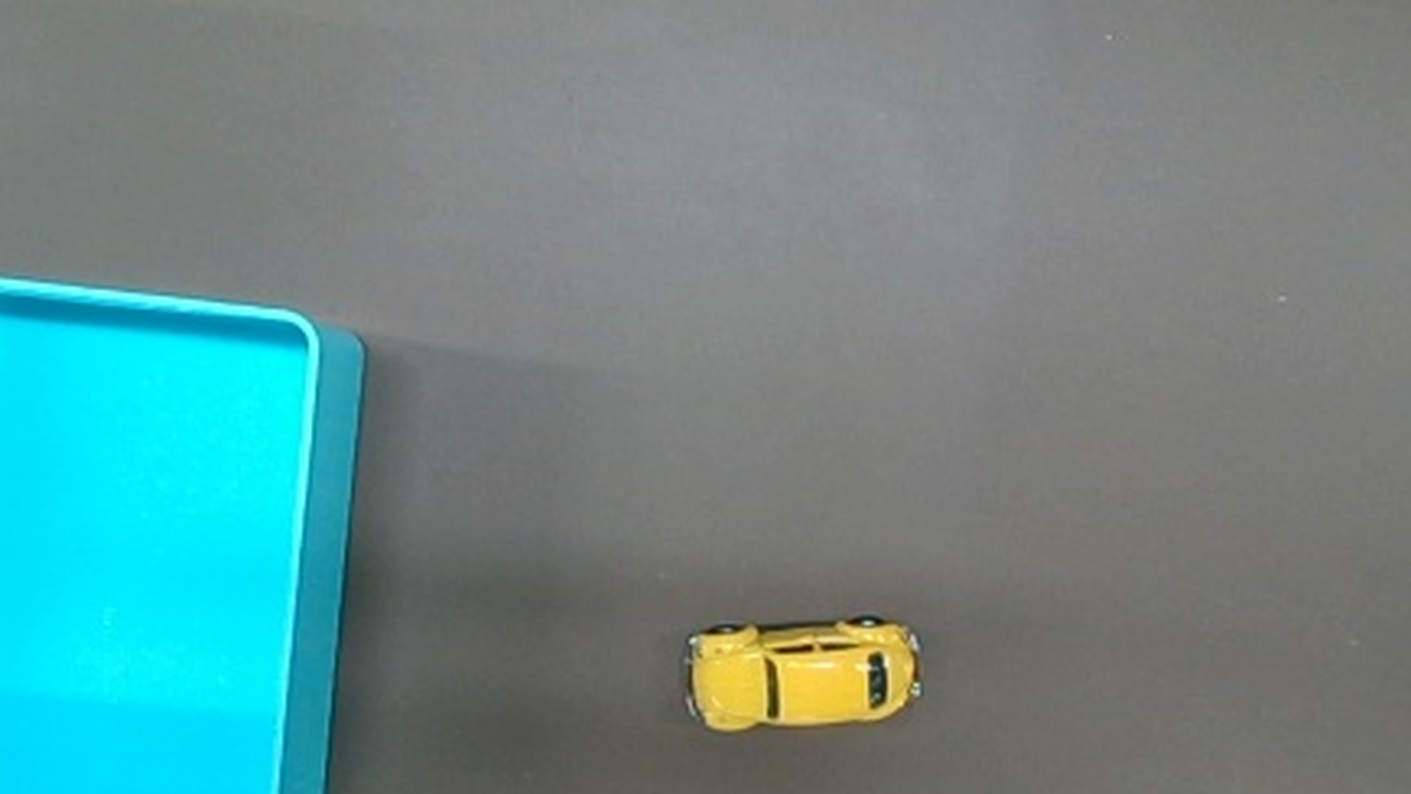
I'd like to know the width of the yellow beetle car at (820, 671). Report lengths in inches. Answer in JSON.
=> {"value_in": 1.8}
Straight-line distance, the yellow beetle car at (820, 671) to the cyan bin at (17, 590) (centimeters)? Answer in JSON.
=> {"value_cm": 39.2}
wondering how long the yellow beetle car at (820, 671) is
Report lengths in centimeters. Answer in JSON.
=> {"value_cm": 10.9}
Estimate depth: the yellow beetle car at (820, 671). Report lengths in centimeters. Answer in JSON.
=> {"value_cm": 58.3}
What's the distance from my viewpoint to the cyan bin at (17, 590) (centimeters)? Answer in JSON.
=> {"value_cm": 61.1}
